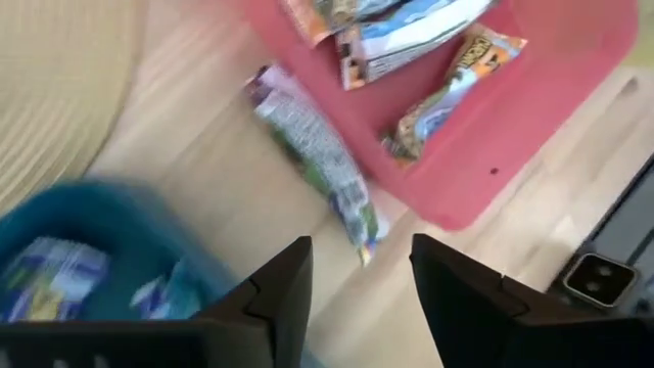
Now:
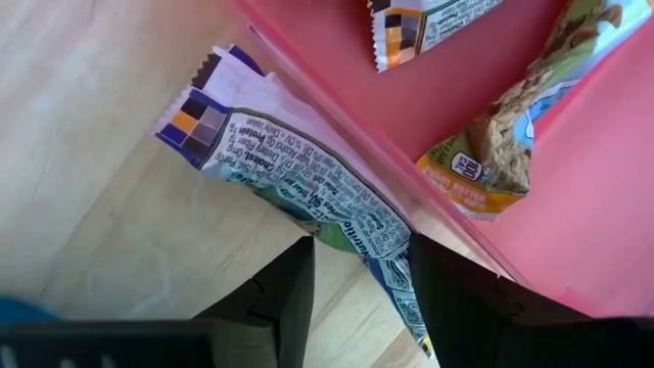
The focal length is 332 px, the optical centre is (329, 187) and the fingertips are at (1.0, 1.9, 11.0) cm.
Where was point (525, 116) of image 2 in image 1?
[422, 123]
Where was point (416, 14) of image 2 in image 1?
[363, 61]
